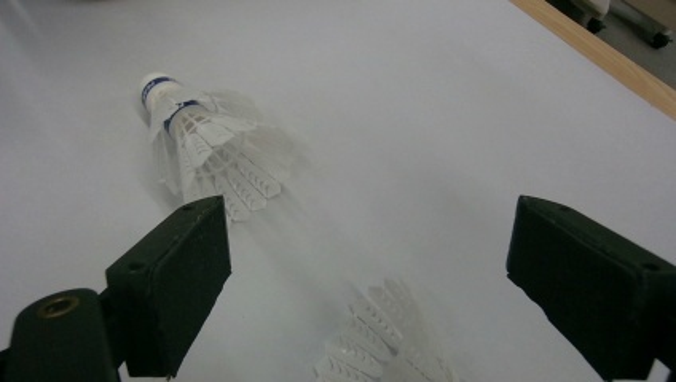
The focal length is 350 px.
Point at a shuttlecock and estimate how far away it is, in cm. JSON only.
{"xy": [203, 120], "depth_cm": 17.7}
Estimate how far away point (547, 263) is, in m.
0.083
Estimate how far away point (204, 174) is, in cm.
20.4
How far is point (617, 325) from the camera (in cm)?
6.6
